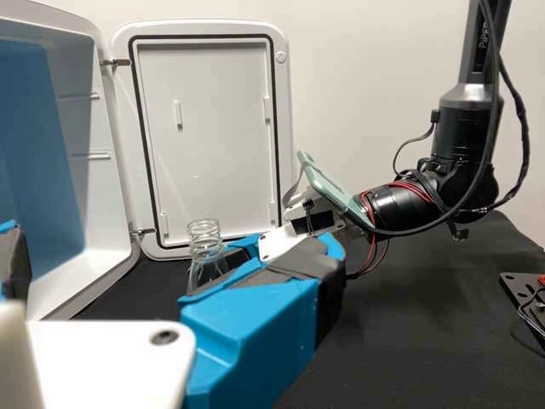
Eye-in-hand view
Prompt: The spot at pixel (377, 164) or the door @ (204, 129), which one's closer?
A. the door @ (204, 129)
B. the spot at pixel (377, 164)
Response: A

Prompt: Work out how far the spot at pixel (72, 259) is from the camera's viewpoint.
A. 224.7 cm
B. 59.7 cm
C. 30.7 cm
D. 115.8 cm
Response: B

Prompt: Which is the more distant of the spot at pixel (489, 336) and the spot at pixel (28, 211)?
A. the spot at pixel (28, 211)
B. the spot at pixel (489, 336)
Response: A

Prompt: how far is the spot at pixel (72, 259) from the door @ (204, 129) in real life
A. 28.7 cm
B. 15.9 cm
Response: A

Prompt: I'm trying to figure out if the spot at pixel (496, 387) or the spot at pixel (436, 264) is closer to the camera. Which?
A. the spot at pixel (496, 387)
B. the spot at pixel (436, 264)
Response: A

Prompt: At what distance from the camera does the spot at pixel (149, 160) appear?
A. 58.5 cm
B. 32.3 cm
Response: A

Prompt: How far does the spot at pixel (489, 336) sit from the spot at pixel (28, 211)?
A. 20.0 cm
B. 64.5 cm
C. 43.7 cm
D. 29.5 cm
Response: B

Prompt: Estimate, in the real 3D scene, the distance from the spot at pixel (496, 387) to the spot at pixel (377, 164).
A. 80.9 cm
B. 50.8 cm
Response: B

